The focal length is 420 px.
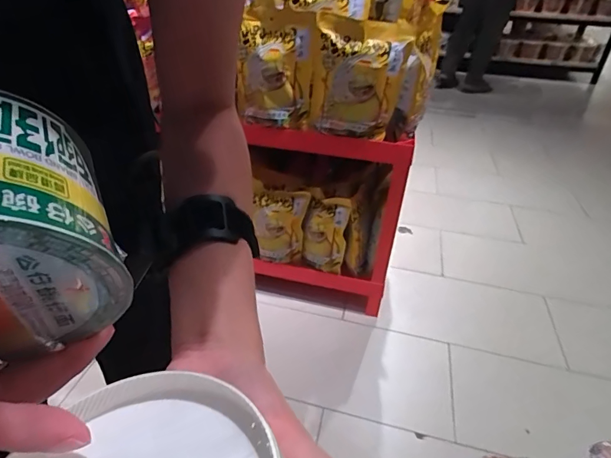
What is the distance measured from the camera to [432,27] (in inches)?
38.65

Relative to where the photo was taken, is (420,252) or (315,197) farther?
(420,252)

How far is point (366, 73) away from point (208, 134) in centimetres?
71.9

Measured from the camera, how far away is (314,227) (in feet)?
3.971

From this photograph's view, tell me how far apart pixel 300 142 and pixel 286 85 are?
0.155 meters

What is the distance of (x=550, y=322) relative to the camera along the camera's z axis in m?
1.356

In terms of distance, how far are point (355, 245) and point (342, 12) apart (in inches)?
23.50

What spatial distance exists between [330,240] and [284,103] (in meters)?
0.401

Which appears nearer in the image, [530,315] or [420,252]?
[530,315]

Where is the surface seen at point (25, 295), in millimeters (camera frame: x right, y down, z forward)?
(-92, 22, 133)

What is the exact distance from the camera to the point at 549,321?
4.465 feet

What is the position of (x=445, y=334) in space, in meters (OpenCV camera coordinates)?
(0.438, 0.331, 1.370)

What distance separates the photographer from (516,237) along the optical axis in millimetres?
1812

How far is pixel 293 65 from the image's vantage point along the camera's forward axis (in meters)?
0.967

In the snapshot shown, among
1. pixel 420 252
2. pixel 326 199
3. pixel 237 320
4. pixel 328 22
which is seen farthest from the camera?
pixel 420 252

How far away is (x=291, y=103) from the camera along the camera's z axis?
39.96 inches

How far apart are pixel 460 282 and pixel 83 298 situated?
4.849 ft

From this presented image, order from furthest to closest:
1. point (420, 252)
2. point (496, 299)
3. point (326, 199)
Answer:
point (420, 252)
point (496, 299)
point (326, 199)

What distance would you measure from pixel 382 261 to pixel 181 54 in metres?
0.989

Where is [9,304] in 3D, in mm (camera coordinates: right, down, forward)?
(-99, 25, 135)

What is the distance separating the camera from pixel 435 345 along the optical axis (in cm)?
126.0

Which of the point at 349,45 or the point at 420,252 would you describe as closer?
the point at 349,45

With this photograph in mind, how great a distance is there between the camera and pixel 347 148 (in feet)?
3.510
